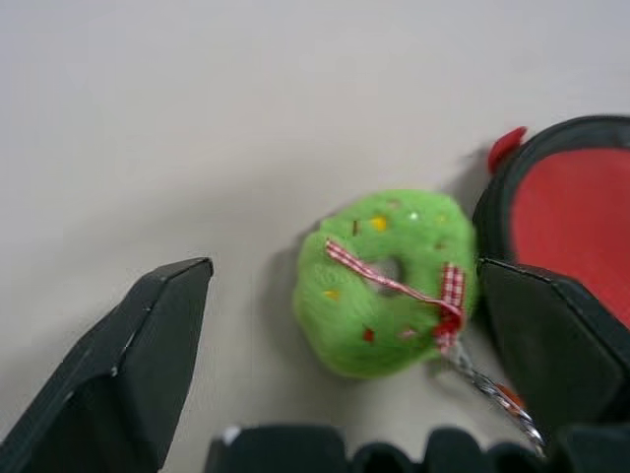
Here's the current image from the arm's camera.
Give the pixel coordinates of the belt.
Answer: not found
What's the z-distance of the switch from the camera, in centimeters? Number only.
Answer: switch not found
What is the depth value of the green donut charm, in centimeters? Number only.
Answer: 12.2
